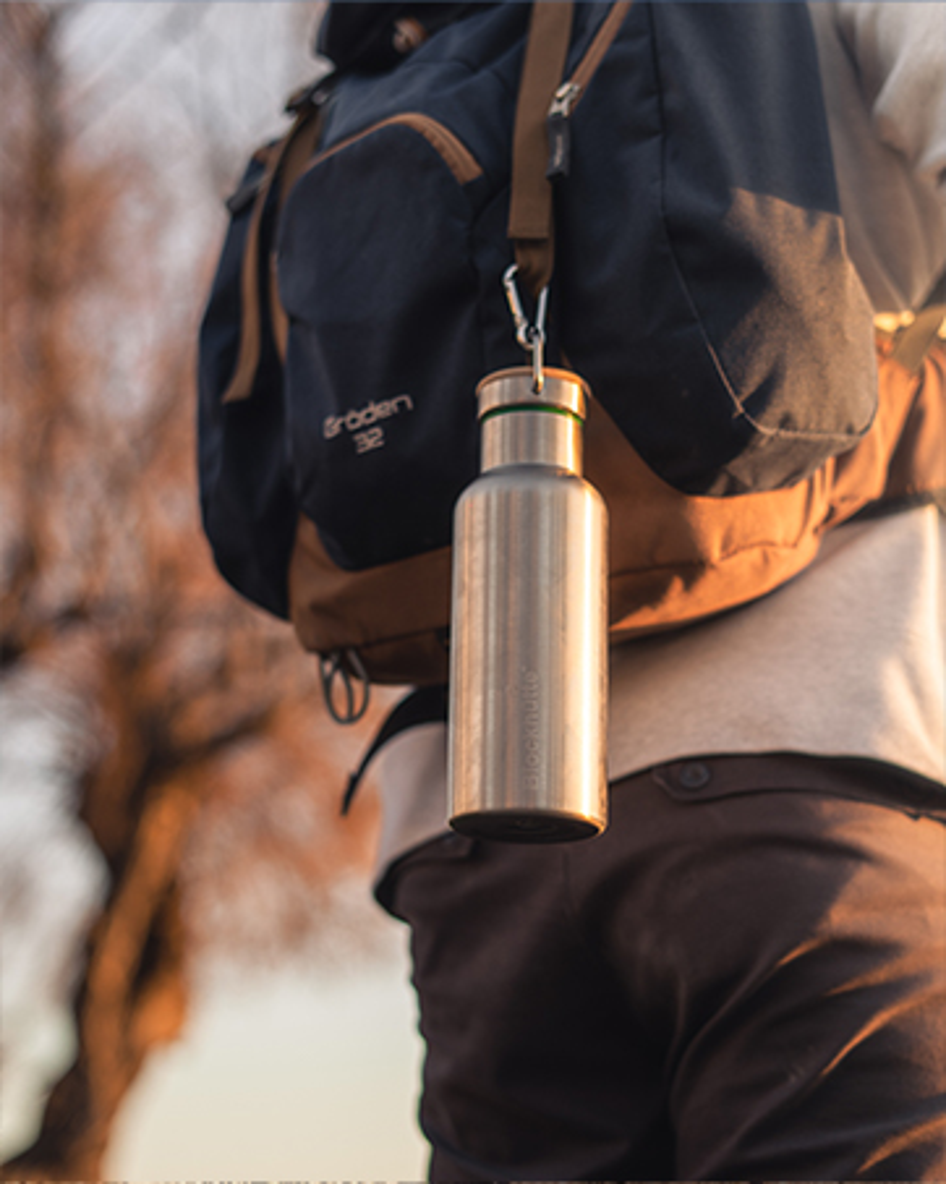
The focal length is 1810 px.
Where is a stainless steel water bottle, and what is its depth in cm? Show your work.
Pixel: (529, 620)
Opposite edges: (523, 840), (529, 369)
Span in the image = sqrt((529 - 523)^2 + (840 - 369)^2) = 471 px
Physical span: about 18.9 cm
Distance from the camera = focal length * physical span / span in the image = 1810 * 18.9 / 471 = 72.6 cm
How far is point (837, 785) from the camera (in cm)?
85.4
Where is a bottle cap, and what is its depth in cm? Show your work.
Pixel: (526, 395)
Opposite edges: (476, 393), (589, 393)
Span in the image = 589 - 476 = 113 px
Physical span: about 4.7 cm
Distance from the camera = focal length * physical span / span in the image = 1810 * 4.7 / 113 = 75.3 cm
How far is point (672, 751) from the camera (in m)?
0.887
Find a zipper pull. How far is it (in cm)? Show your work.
Pixel: (560, 129)
Opposite edges: (555, 179), (565, 82)
Span in the image = sqrt((565 - 555)^2 + (179 - 82)^2) = 98 px
Physical span: about 4.7 cm
Distance from the camera = focal length * physical span / span in the image = 1810 * 4.7 / 98 = 86.8 cm
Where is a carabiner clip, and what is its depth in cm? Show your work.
Pixel: (526, 328)
Opposite edges: (513, 265), (539, 393)
Span in the image = sqrt((539 - 513)^2 + (393 - 265)^2) = 131 px
Physical span: about 6.0 cm
Distance from the camera = focal length * physical span / span in the image = 1810 * 6.0 / 131 = 82.9 cm
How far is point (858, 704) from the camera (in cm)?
86.9
